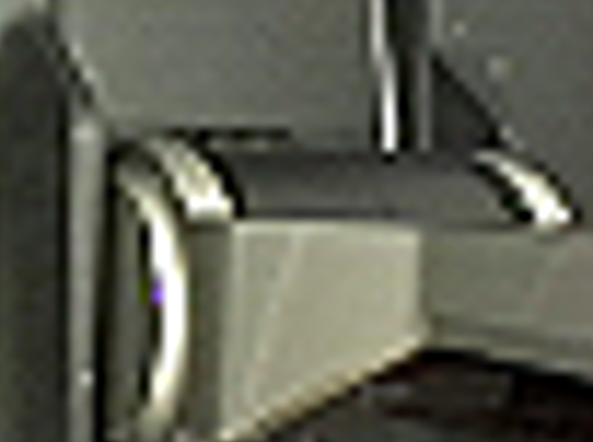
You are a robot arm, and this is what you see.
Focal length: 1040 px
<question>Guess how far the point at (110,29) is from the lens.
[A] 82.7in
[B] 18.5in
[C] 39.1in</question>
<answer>B</answer>
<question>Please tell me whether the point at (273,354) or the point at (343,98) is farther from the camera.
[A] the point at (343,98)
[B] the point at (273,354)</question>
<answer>A</answer>
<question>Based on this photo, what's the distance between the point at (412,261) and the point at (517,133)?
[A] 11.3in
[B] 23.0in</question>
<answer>A</answer>
